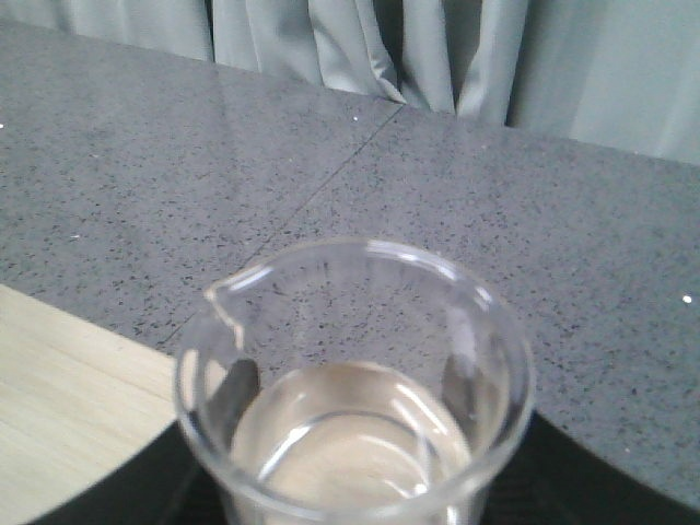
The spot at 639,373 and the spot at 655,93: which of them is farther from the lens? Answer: The spot at 655,93
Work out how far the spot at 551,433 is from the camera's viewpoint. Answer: 3.2 inches
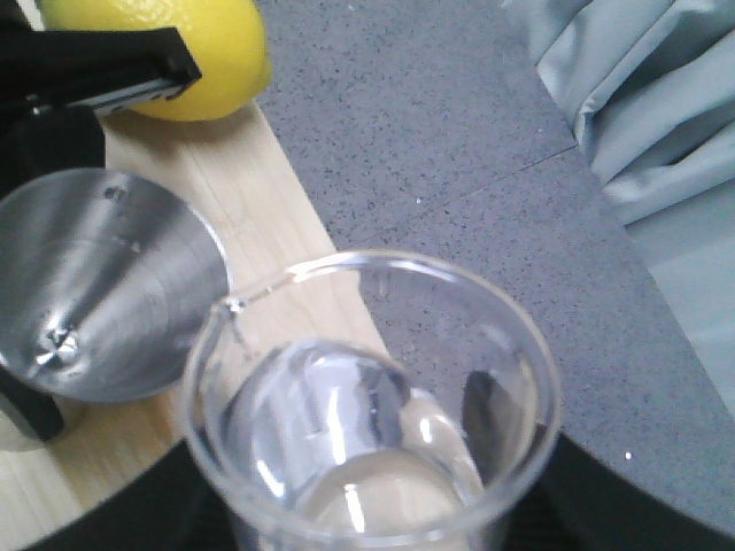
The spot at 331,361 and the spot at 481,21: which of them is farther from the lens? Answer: The spot at 481,21
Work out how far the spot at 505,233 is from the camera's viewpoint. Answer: 16.0 inches
